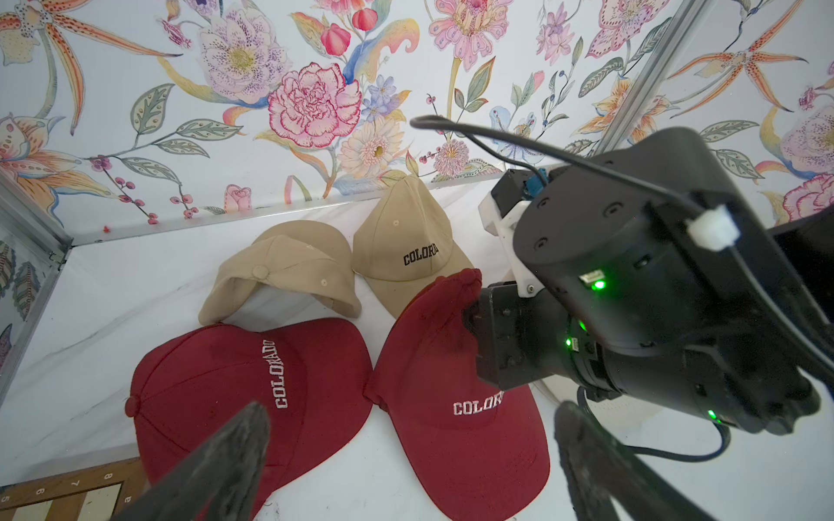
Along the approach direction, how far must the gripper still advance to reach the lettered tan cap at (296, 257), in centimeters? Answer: 25.4 cm
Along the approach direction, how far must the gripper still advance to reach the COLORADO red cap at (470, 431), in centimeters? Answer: 12.4 cm
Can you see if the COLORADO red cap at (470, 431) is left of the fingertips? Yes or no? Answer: no
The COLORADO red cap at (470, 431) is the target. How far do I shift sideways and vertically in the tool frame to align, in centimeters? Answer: right: 5.8 cm, down: 19.3 cm
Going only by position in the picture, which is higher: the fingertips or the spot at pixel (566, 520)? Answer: the fingertips
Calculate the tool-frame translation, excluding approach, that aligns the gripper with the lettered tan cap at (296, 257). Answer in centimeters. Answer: left: 14.1 cm, down: 7.7 cm
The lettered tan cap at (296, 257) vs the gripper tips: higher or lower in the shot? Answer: higher
